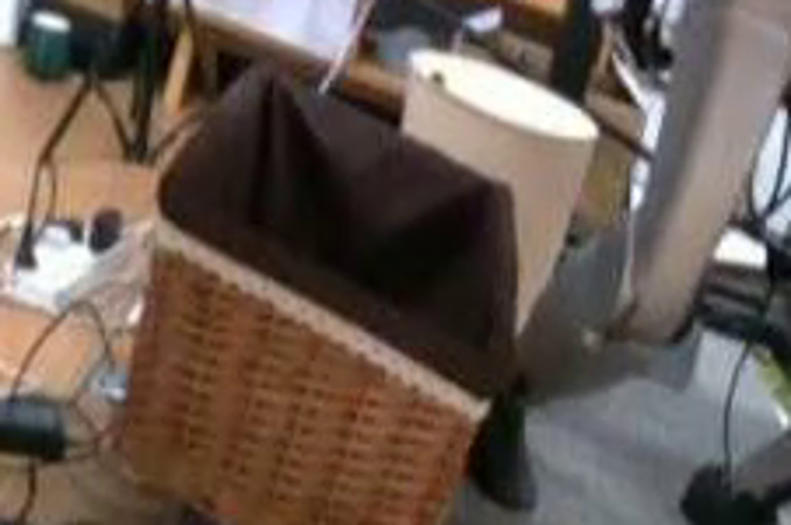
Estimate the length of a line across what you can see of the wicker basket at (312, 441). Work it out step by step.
Real size: about 29.1 cm
Opposite edges: (137, 343), (442, 514)
Size in pixels = sqrt((442 - 137)^2 + (514 - 343)^2) = 350 px
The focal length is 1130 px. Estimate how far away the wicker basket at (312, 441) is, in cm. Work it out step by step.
Depth = focal length * real size / size in pixels = 1130 * 29.1 / 350 = 94.0 cm
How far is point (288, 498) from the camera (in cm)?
100.8
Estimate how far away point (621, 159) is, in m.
2.092
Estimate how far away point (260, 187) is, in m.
1.309
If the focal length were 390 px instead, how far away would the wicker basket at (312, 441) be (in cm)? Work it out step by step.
Depth = focal length * real size / size in pixels = 390 * 29.1 / 350 = 32.4 cm
